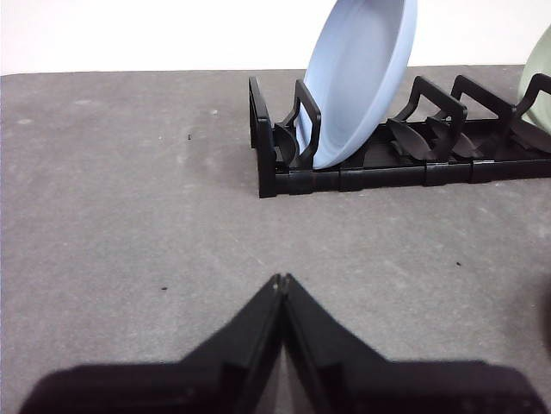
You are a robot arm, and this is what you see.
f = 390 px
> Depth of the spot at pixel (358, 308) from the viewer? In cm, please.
26.5cm.
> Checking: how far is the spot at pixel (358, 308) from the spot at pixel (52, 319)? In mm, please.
198mm.
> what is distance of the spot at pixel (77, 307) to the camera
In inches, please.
10.2in.
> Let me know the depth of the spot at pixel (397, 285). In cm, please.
28.3cm.
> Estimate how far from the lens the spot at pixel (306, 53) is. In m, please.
0.701m.
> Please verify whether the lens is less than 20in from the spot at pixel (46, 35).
No.
